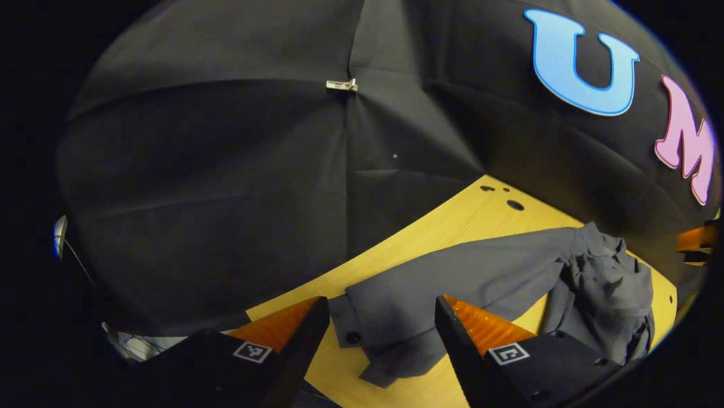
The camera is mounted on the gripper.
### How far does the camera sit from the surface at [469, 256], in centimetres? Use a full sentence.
The camera is separated from the surface at [469, 256] by 29.1 cm.

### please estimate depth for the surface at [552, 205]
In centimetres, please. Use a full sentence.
The depth of the surface at [552, 205] is 50.7 cm.

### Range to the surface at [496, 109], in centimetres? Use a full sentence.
From the lens, the surface at [496, 109] is about 48.2 cm away.

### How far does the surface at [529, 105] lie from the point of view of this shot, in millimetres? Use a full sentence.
The camera is separated from the surface at [529, 105] by 399 mm.

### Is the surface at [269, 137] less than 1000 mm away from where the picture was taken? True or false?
true

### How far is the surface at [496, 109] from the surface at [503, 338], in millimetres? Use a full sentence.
The Euclidean distance from the surface at [496, 109] to the surface at [503, 338] measures 628 mm.

